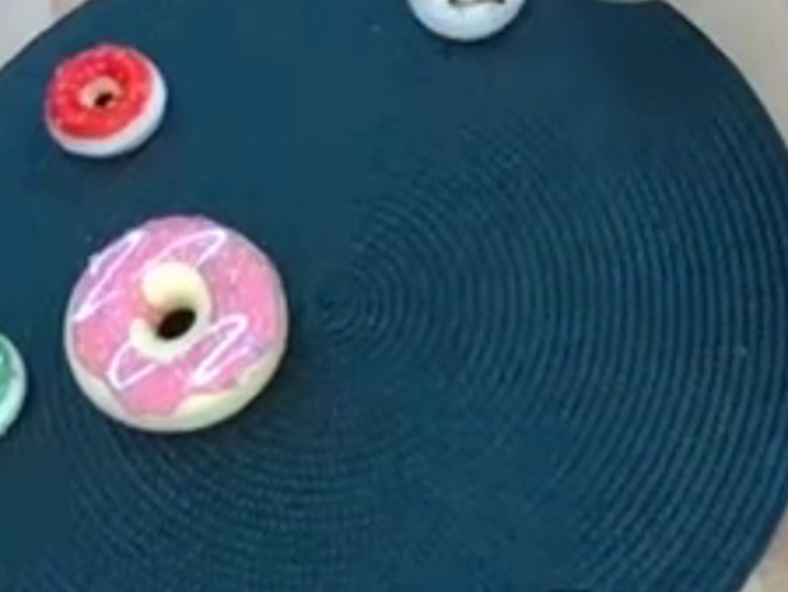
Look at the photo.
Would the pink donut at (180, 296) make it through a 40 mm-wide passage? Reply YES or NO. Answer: NO.
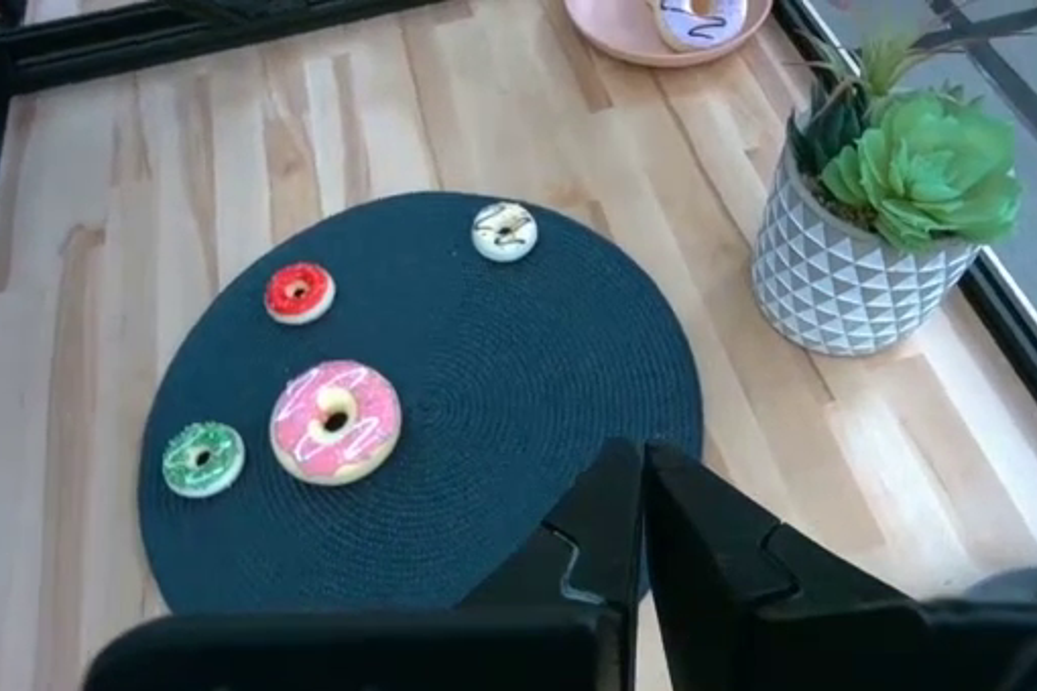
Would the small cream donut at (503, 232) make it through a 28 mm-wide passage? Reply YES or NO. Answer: NO.
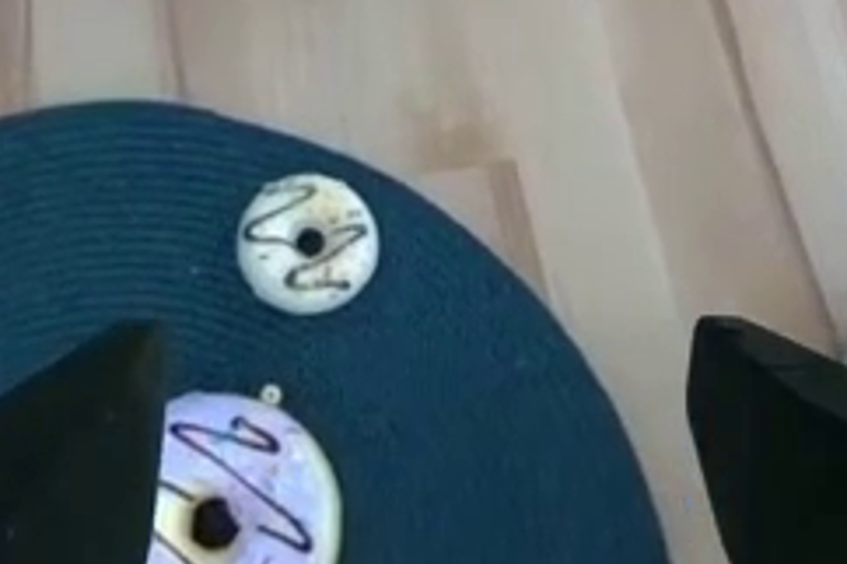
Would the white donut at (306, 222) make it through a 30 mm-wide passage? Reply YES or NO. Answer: NO.
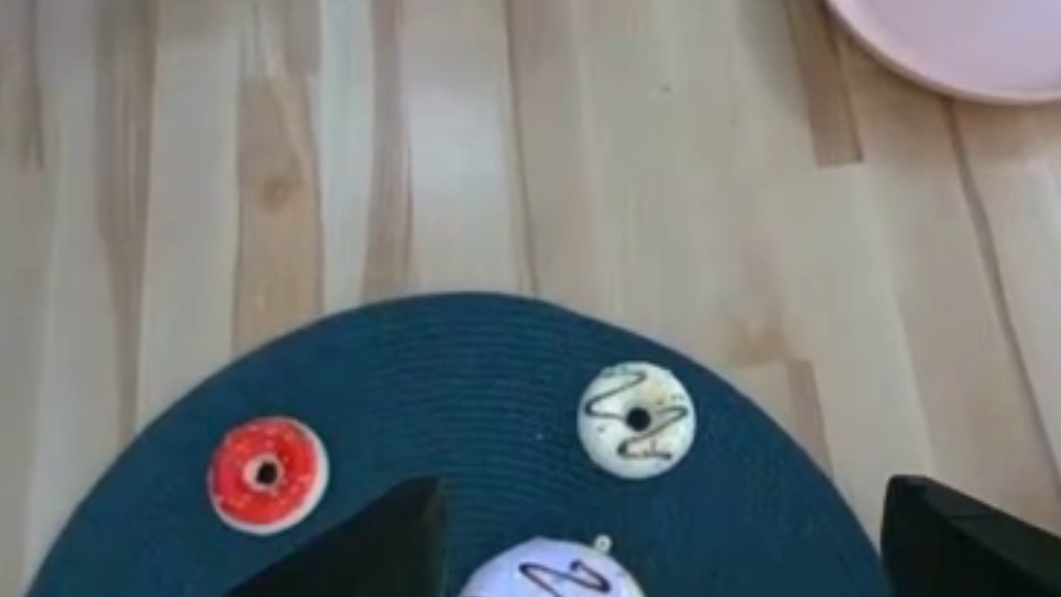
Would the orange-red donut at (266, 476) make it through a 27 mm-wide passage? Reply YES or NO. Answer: NO.
